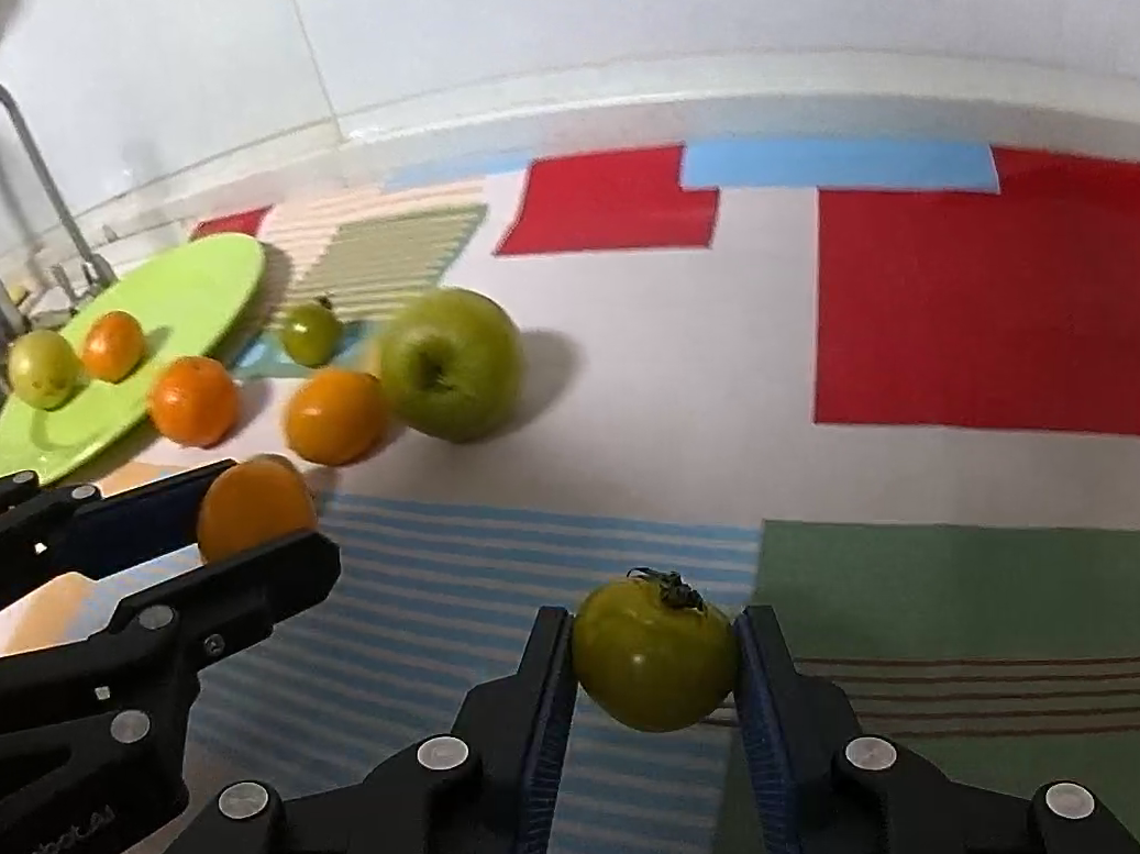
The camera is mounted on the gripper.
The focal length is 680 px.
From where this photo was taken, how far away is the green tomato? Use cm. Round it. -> It's roughly 11 cm from the lens.
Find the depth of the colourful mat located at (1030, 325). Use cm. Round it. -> 22 cm, roughly.
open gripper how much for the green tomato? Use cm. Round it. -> Best guess: 3 cm.
